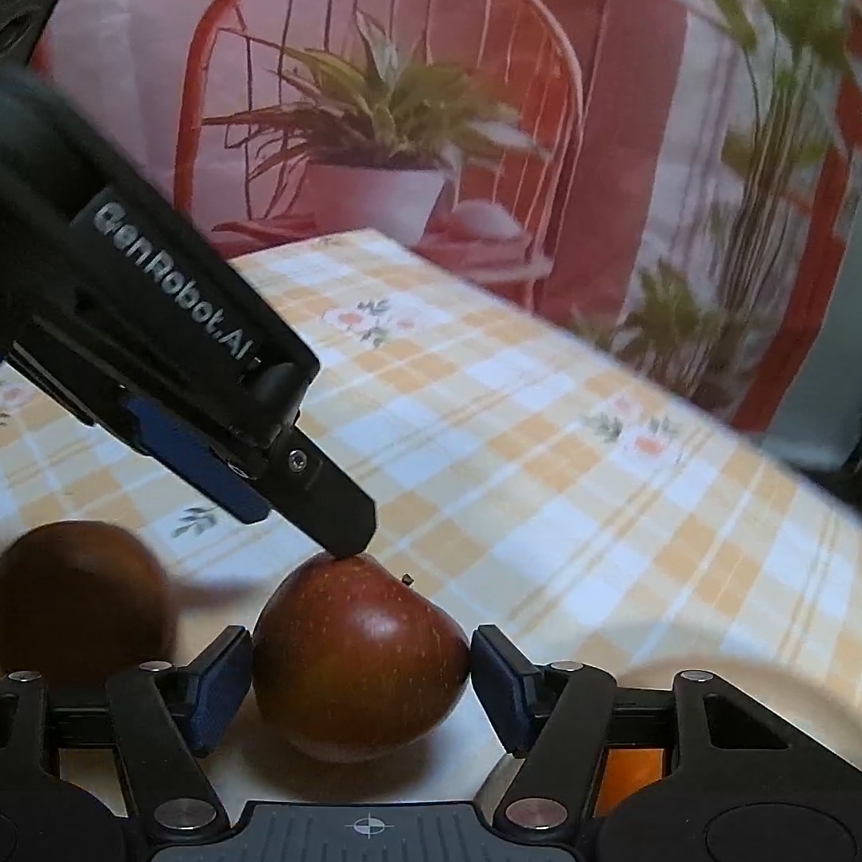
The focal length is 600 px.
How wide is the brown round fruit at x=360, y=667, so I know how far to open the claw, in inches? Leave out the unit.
1.9
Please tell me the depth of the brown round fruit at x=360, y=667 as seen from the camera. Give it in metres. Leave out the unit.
0.120
